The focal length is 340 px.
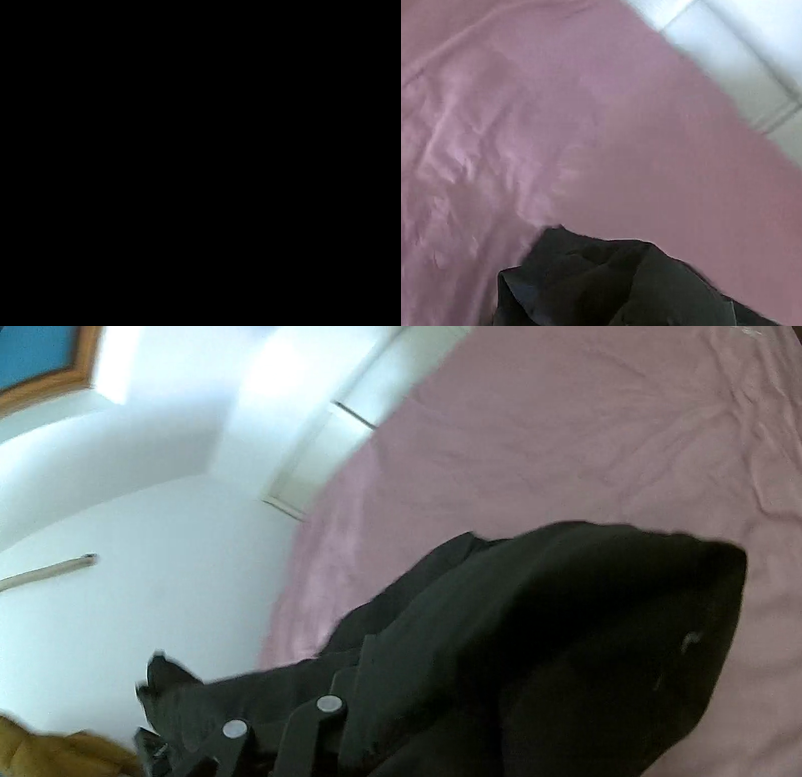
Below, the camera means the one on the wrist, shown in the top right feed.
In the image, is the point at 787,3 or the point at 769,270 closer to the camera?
the point at 769,270

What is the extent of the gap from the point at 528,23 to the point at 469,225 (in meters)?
0.520

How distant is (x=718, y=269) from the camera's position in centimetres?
56.6

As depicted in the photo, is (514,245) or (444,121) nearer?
(514,245)

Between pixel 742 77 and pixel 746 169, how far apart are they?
2.201 feet

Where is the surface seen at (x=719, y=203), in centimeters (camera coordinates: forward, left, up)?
(73.1, -26.5, -8.9)

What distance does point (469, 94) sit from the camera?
47.1 centimetres

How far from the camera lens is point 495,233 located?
0.343m

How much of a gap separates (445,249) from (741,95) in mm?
1462

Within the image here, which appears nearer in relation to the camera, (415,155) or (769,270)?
(415,155)

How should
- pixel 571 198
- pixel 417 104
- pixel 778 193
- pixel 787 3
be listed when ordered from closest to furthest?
pixel 417 104, pixel 571 198, pixel 778 193, pixel 787 3

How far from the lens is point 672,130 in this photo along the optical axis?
0.813 m

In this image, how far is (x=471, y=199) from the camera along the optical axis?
13.96 inches

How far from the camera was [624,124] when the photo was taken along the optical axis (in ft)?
2.283

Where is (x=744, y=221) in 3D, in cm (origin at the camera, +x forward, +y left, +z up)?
(74.6, -33.5, -13.4)

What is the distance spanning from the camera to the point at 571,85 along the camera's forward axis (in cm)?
66.7

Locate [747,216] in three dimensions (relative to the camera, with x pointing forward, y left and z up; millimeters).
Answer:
(773, -354, -128)

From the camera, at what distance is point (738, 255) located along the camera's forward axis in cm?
63.5

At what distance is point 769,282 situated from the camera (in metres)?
0.642

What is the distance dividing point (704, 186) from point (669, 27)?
951 mm

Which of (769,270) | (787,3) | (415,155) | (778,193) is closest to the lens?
(415,155)

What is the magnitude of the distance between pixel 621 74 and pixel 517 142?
1.421 feet

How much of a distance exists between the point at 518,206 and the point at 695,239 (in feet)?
1.090
